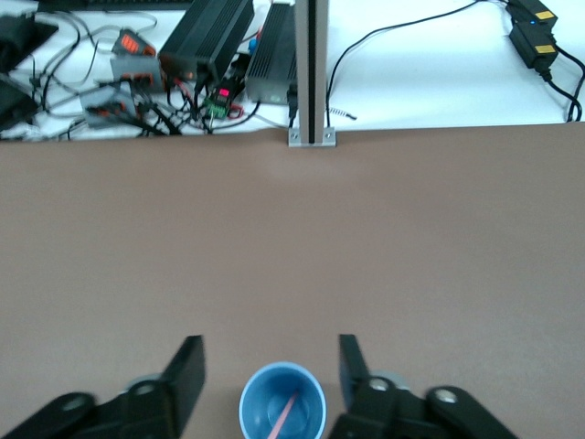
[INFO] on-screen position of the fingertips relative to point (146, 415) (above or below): Above.
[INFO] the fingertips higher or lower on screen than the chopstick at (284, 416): Higher.
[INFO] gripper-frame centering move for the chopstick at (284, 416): Right by 0.2 centimeters and down by 16.7 centimeters.
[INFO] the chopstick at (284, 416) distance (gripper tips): 24.9 centimeters.
